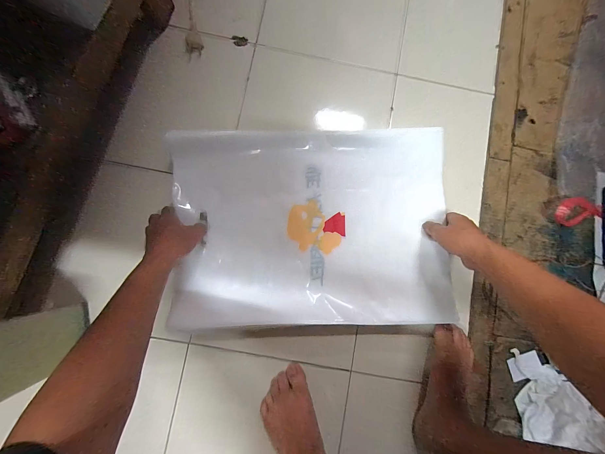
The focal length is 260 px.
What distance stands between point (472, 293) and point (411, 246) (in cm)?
15.7

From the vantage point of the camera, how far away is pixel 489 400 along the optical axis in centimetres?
47.8

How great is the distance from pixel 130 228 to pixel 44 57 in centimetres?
34.9

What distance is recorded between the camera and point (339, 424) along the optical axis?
0.467 metres

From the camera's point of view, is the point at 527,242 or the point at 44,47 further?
the point at 527,242

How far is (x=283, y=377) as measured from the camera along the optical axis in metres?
0.459

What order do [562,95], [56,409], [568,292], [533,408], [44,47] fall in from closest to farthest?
1. [56,409]
2. [568,292]
3. [44,47]
4. [533,408]
5. [562,95]

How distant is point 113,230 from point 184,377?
0.352 m

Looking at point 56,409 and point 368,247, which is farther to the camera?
point 368,247

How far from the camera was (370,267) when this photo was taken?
479 millimetres

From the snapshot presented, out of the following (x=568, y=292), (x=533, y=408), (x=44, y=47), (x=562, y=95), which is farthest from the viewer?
(x=562, y=95)

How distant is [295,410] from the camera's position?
0.435 meters

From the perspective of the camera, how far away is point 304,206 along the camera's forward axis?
486mm

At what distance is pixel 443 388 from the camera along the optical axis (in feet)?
1.441

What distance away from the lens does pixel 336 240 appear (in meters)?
0.485

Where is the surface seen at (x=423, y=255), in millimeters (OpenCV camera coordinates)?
(223, 52, 478)

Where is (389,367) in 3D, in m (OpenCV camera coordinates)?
(0.164, 0.263, 0.488)

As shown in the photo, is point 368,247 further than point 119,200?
No

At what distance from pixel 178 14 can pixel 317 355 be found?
0.713 meters

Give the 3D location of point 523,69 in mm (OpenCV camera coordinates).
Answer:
(466, -333, 551)

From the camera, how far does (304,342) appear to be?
0.474 m

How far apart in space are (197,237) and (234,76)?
32.9cm

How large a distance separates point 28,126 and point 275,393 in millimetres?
551
